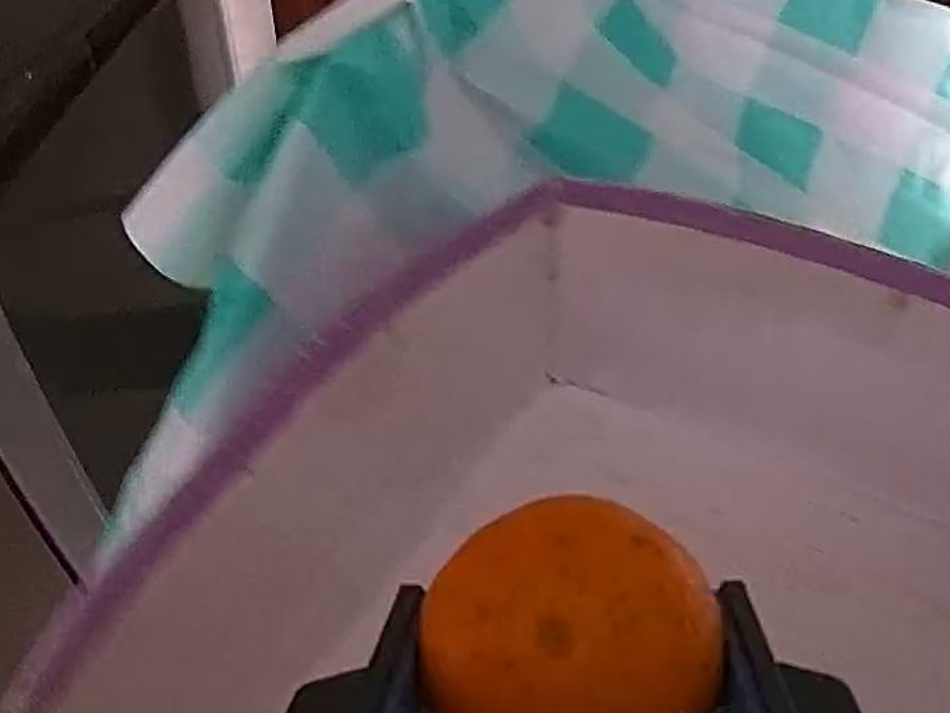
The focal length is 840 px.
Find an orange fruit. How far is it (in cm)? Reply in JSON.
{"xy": [567, 628], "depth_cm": 9.7}
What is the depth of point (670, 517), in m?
0.362
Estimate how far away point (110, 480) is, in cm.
58.6
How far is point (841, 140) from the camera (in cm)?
50.8
